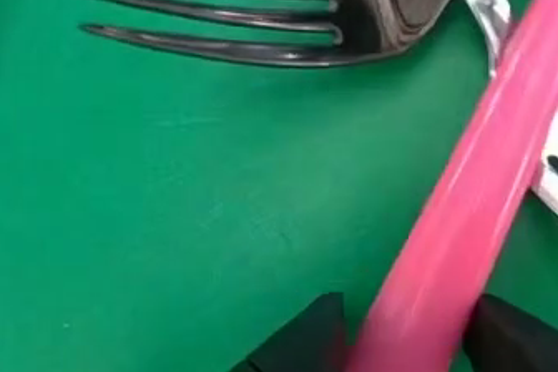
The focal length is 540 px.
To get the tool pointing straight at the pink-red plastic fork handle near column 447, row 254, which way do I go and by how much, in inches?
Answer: Right by 0.2 inches / up by 0.8 inches
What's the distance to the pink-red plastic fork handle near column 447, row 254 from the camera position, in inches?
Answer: Roughly 3.5 inches
